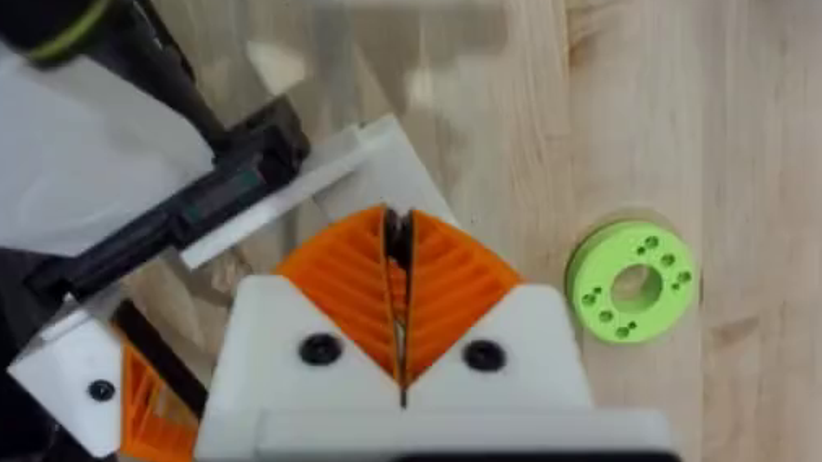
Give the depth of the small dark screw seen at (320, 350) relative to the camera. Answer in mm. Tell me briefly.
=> The camera is 126 millimeters from the small dark screw seen at (320, 350).
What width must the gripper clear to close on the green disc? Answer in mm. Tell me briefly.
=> 85 millimeters
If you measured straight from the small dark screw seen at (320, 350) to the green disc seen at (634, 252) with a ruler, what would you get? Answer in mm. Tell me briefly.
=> About 332 millimeters apart.
